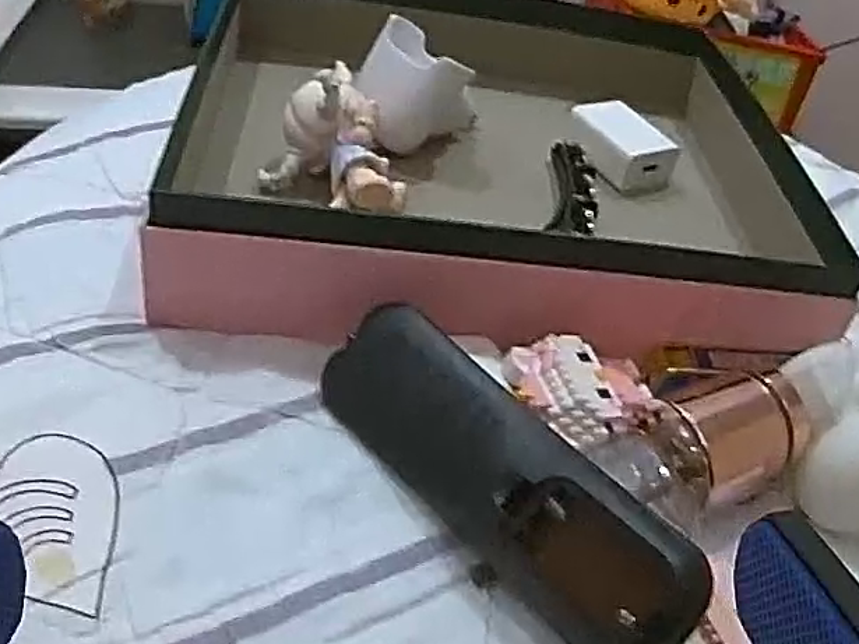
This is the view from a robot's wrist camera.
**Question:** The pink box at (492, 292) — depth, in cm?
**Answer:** around 31.1 cm

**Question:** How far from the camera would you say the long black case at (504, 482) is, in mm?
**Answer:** around 248 mm

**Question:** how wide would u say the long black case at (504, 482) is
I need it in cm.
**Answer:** around 4.5 cm

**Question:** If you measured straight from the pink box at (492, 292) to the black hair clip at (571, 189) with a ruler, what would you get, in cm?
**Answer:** around 11.3 cm

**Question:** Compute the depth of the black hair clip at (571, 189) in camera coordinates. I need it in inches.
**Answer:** around 15.8 in

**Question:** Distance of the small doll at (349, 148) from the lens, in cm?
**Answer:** around 36.5 cm

